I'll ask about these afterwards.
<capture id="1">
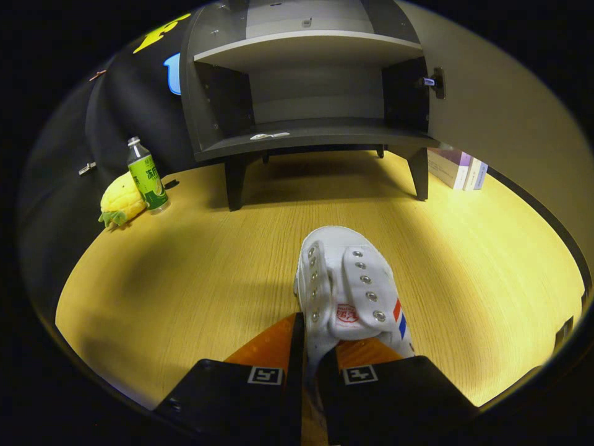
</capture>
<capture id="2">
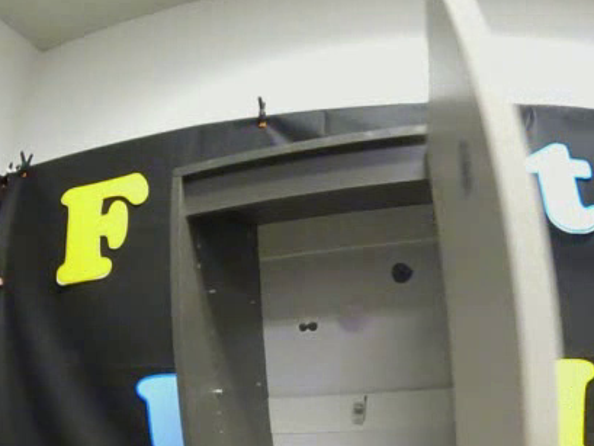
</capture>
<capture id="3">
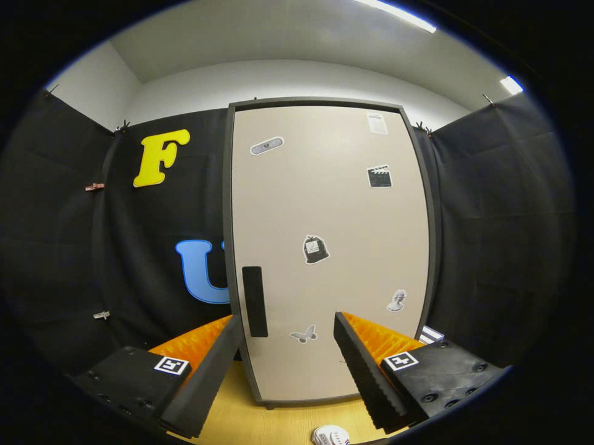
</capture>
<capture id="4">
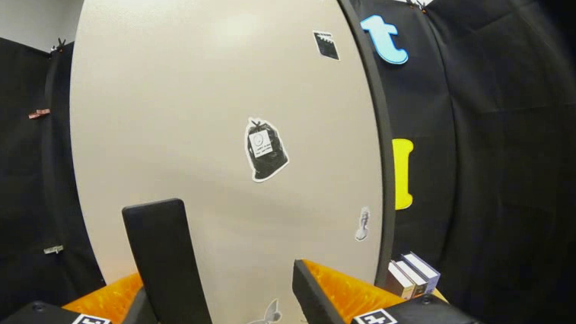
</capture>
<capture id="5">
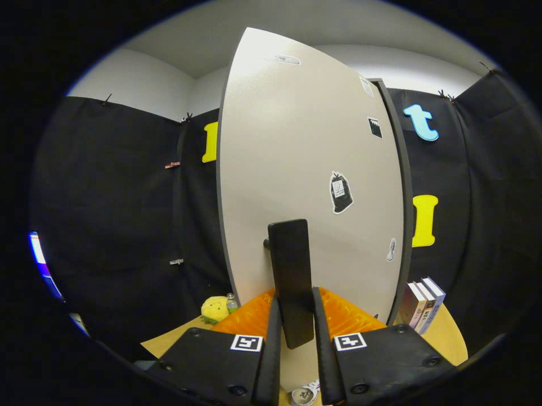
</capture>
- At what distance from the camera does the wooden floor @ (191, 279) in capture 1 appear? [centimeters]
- Maybe 20.6 centimeters.
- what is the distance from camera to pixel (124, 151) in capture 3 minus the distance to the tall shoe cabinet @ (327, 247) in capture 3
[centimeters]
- Looks like 34.1 centimeters.
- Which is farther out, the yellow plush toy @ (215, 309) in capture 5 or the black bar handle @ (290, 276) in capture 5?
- It would be the yellow plush toy.
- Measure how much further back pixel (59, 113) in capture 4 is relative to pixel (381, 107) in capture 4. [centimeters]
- Pixel (59, 113) in capture 4 sits 34.7 centimeters further back.
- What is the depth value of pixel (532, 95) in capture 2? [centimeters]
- Pixel (532, 95) in capture 2 sits about 108.5 centimeters away.
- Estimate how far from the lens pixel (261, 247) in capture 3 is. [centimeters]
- I'd say 30.4 centimeters.
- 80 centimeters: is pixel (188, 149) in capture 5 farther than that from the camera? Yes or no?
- Yes.
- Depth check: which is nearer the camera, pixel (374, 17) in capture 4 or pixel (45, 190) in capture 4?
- Pixel (45, 190) in capture 4, it seems.
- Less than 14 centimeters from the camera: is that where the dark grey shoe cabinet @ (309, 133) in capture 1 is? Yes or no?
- No.
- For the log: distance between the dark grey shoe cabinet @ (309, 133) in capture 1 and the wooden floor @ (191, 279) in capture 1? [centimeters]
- approx 24.7 centimeters
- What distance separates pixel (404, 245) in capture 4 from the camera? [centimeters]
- Its depth is about 82.4 centimeters.
